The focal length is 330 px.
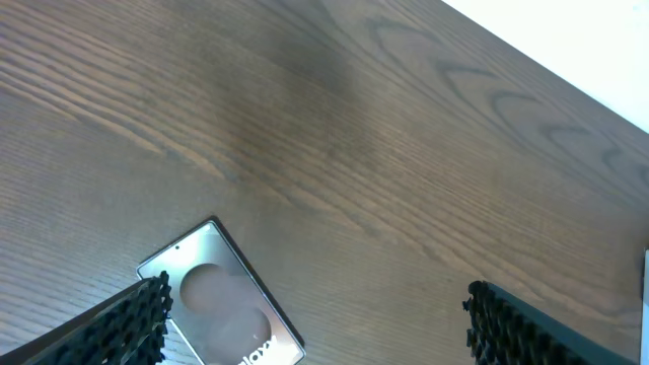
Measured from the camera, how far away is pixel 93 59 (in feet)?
1.013

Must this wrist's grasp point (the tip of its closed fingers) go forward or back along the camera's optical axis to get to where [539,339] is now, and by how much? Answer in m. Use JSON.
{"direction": "back", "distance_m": 0.029}

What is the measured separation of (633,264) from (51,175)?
2.556ft

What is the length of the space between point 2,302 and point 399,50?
1.558 feet

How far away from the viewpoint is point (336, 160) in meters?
0.376

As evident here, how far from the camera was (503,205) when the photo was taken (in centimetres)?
44.9

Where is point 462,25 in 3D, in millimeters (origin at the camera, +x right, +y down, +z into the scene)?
(197, -229, 475)

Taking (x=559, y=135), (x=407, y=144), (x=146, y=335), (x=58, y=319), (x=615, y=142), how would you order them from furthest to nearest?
(x=615, y=142) > (x=559, y=135) > (x=407, y=144) > (x=58, y=319) > (x=146, y=335)

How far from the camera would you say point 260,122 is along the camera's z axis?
353 mm

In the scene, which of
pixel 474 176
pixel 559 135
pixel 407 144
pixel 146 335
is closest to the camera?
pixel 146 335

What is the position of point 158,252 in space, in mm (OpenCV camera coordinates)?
(-155, 64, 302)

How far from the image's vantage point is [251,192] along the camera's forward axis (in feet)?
1.114

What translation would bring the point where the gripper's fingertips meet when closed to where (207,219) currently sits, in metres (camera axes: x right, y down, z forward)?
(-0.116, 0.002, 0.225)

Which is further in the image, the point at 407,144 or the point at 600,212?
the point at 600,212

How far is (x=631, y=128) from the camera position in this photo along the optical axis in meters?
0.575

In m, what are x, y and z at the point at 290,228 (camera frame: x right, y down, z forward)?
(-0.039, 0.048, 0.347)

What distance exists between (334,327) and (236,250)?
0.429ft

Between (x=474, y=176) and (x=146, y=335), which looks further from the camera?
(x=474, y=176)

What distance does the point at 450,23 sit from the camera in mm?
468

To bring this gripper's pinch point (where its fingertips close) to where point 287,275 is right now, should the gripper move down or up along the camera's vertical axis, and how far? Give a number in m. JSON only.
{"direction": "down", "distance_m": 0.061}

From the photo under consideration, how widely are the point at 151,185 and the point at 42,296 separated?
0.401 feet

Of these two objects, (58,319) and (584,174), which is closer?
(58,319)

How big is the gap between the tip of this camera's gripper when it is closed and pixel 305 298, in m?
0.261

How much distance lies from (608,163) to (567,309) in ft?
0.850

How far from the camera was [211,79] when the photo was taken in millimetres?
343

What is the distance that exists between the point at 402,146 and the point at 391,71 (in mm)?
99

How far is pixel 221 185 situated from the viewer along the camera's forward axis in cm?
33.0
